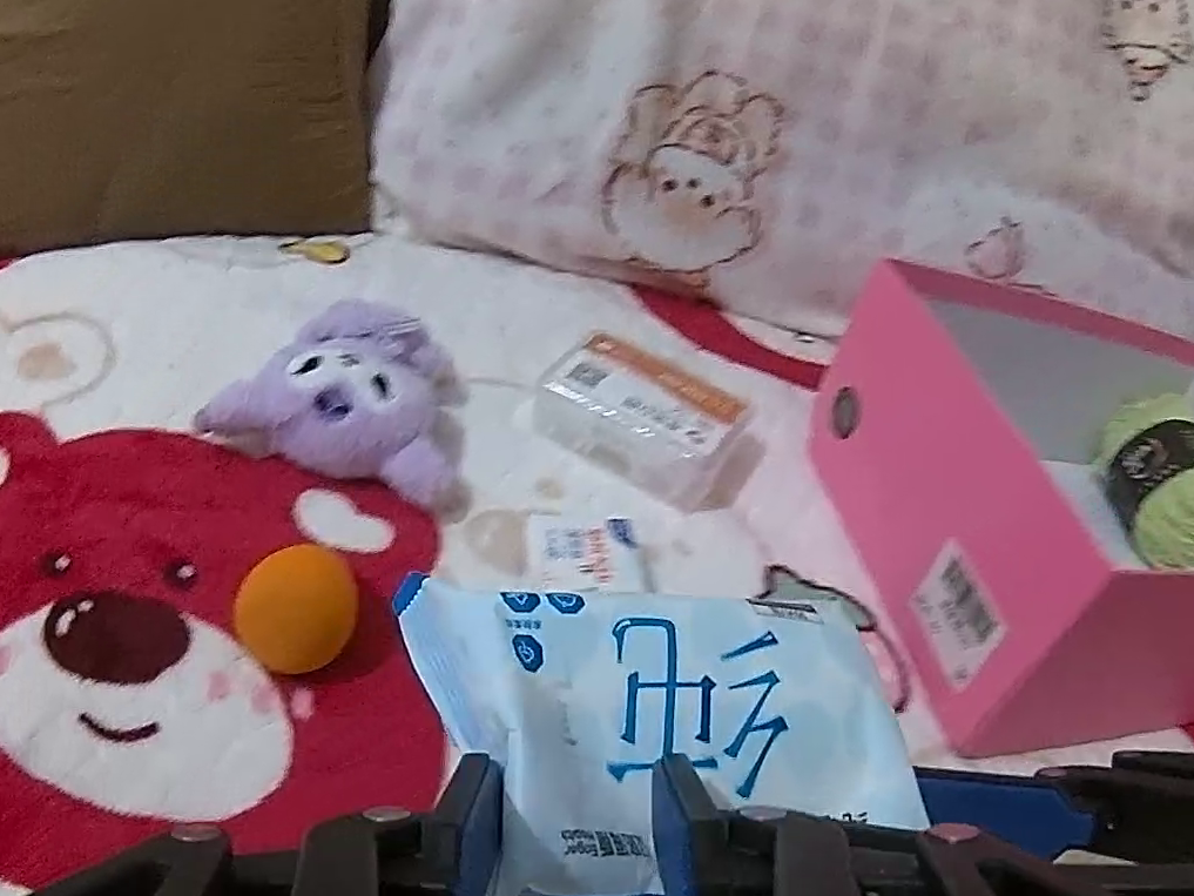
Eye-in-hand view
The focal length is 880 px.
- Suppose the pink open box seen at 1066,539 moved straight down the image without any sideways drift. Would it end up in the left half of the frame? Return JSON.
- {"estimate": "no"}
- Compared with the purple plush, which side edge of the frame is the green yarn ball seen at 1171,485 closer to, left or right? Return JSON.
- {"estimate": "right"}
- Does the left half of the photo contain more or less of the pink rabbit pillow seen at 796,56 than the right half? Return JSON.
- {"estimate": "less"}
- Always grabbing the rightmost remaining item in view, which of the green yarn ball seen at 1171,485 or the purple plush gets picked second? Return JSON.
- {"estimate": "the purple plush"}
